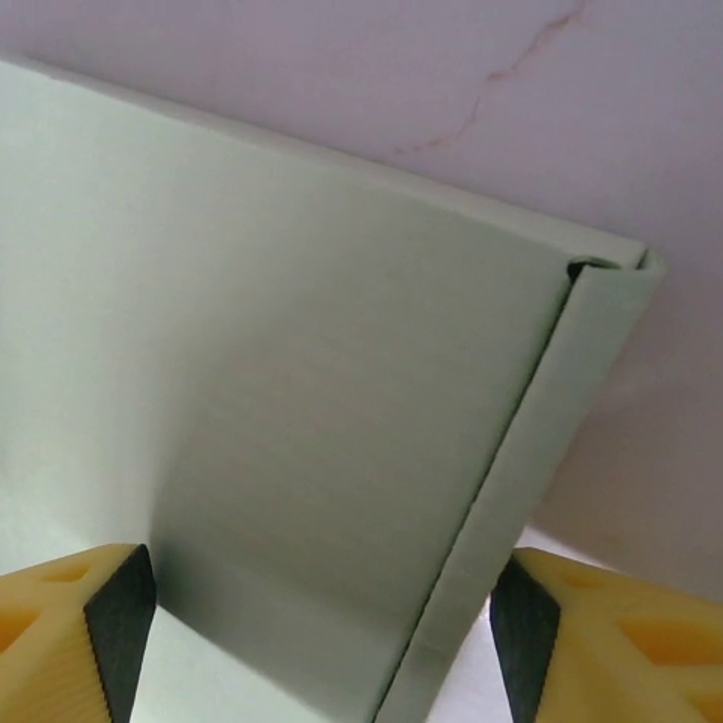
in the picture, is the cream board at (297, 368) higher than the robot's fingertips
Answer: yes
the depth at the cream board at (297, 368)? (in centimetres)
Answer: 8.1 centimetres
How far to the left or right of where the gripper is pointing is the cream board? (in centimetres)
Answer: 0.4 centimetres to the left
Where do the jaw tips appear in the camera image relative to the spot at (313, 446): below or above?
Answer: below
